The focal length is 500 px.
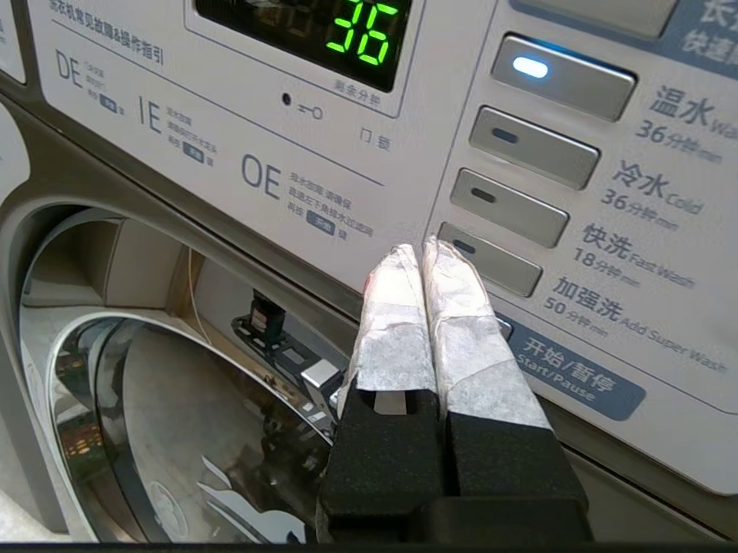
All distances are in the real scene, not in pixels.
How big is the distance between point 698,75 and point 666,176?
0.019 m

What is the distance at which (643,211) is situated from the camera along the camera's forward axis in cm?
10.6

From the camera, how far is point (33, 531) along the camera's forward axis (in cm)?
89.1

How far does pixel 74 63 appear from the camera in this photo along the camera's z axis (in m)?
0.199

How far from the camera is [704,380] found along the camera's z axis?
114 millimetres

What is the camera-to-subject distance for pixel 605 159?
0.106 metres

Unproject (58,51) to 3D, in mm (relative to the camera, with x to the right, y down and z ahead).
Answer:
(-126, -91, 203)

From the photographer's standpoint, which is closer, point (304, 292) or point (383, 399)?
point (383, 399)

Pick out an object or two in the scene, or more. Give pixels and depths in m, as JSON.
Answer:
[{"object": "display", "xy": [362, 34], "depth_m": 0.126}]

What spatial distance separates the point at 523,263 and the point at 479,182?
0.023 metres

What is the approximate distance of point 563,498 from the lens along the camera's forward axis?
6.6 centimetres

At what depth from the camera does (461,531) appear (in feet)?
0.204

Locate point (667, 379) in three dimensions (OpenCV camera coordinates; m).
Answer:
(0.073, 0.025, 0.119)

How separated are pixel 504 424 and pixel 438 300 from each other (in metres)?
0.035

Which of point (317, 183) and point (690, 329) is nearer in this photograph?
point (690, 329)

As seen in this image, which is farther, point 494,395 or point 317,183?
point 317,183

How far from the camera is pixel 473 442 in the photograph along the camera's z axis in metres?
0.076

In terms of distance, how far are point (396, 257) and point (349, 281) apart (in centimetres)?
4.0
